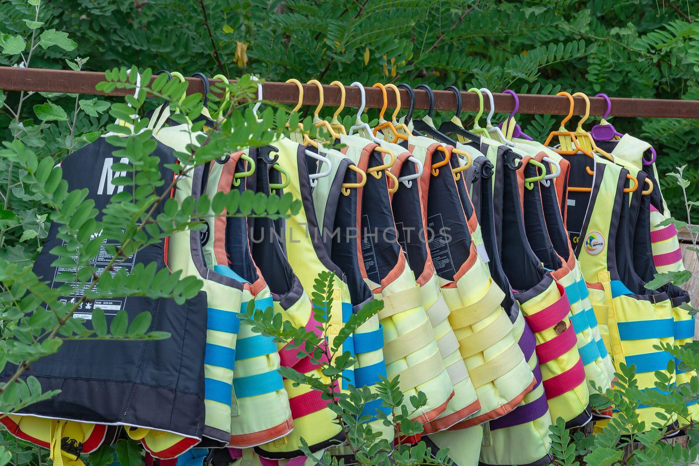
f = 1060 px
I'd like the distance from the camera to the yellow hanger at (x=317, y=110).
A. 0.9 m
B. 1.6 m
=> B. 1.6 m
How far from the camera would you say the black hanger at (x=456, y=127) is?
A. 8.0 m
B. 3.8 m
C. 1.8 m
D. 17.0 m
=> C. 1.8 m
If I drew a straight line from the black hanger at (x=456, y=127) to the yellow hanger at (x=317, y=110), how long would it be? Give it in m.
=> 0.3 m
